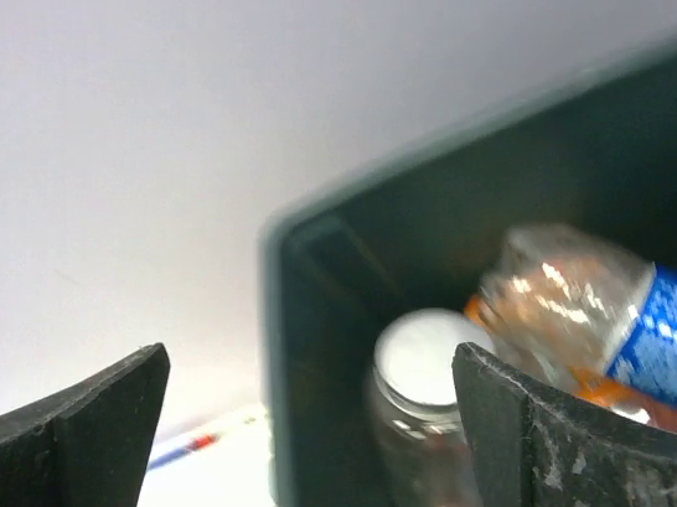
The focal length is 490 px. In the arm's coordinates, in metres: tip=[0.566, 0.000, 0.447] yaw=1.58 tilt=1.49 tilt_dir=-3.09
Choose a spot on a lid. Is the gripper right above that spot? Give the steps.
Lid: at (414, 350)
Where the gripper would land: (415, 447)
Offset right in the image ≈ 0.008 m
Offset up in the image ≈ 0.042 m
Image right, in the arm's axes = (cos(yaw), sin(yaw)) = (cos(1.58), sin(1.58)) = (-0.009, 1.000)
Image up, in the arm's axes = (-sin(yaw), cos(yaw)) = (-1.000, -0.009)
Move = offset right · image right + offset up · image up = 0.008 · (-0.009, 1.000) + 0.042 · (-1.000, -0.009) = (-0.042, 0.008) m
Goal = tip + move = (0.566, 0.000) + (-0.042, 0.008) = (0.524, 0.008) m
Length of the move = √((-0.042)² + 0.008²) = 0.043 m
Lined up (within 0.02 m)? 0.043 ≥ 0.02, so no
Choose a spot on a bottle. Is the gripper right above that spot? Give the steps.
Bottle: at (577, 299)
Where the gripper would land: (415, 447)
Offset right in the image ≈ 0.086 m
Offset up in the image ≈ 0.061 m
Image right, in the arm's axes = (cos(yaw), sin(yaw)) = (cos(1.58), sin(1.58)) = (-0.009, 1.000)
Image up, in the arm's axes = (-sin(yaw), cos(yaw)) = (-1.000, -0.009)
Move = offset right · image right + offset up · image up = 0.086 · (-0.009, 1.000) + 0.061 · (-1.000, -0.009) = (-0.062, 0.085) m
Goal = tip + move = (0.566, 0.000) + (-0.062, 0.085) = (0.504, 0.085) m
Length of the move = √((-0.062)² + 0.085²) = 0.105 m
Lined up (within 0.02 m)? 0.105 ≥ 0.02, so no
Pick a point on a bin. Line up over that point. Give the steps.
Bin: at (610, 154)
Where the gripper would land: (415, 447)
Offset right in the image ≈ 0.131 m
Offset up in the image ≈ 0.162 m
Image right, in the arm's axes = (cos(yaw), sin(yaw)) = (cos(1.58), sin(1.58)) = (-0.009, 1.000)
Image up, in the arm's axes = (-sin(yaw), cos(yaw)) = (-1.000, -0.009)
Move = offset right · image right + offset up · image up = 0.131 · (-0.009, 1.000) + 0.162 · (-1.000, -0.009) = (-0.163, 0.130) m
Goal = tip + move = (0.566, 0.000) + (-0.163, 0.130) = (0.403, 0.130) m
Length of the move = √((-0.163)² + 0.130²) = 0.208 m
Lined up already (within 0.02 m)? 0.208 ≥ 0.02, so no
